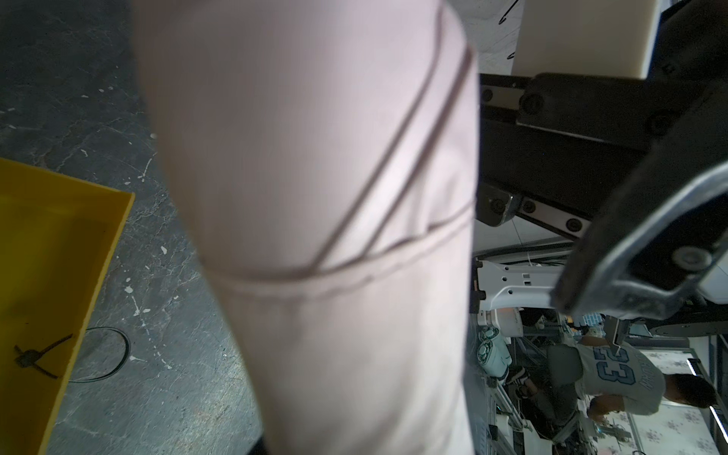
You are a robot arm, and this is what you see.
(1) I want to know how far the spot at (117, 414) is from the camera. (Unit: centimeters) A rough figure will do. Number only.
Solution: 18
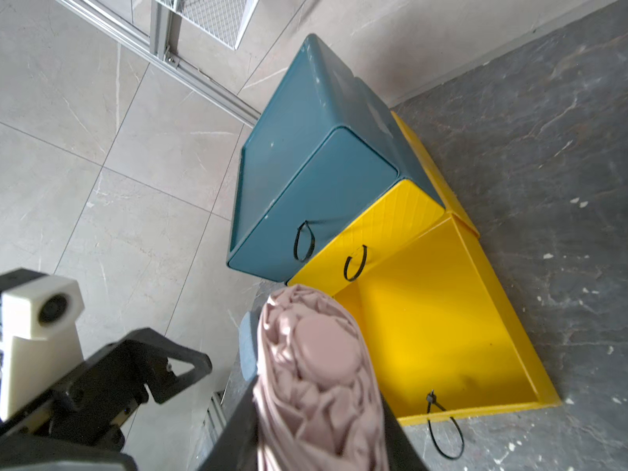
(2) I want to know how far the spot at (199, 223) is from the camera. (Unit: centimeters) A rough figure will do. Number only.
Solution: 72
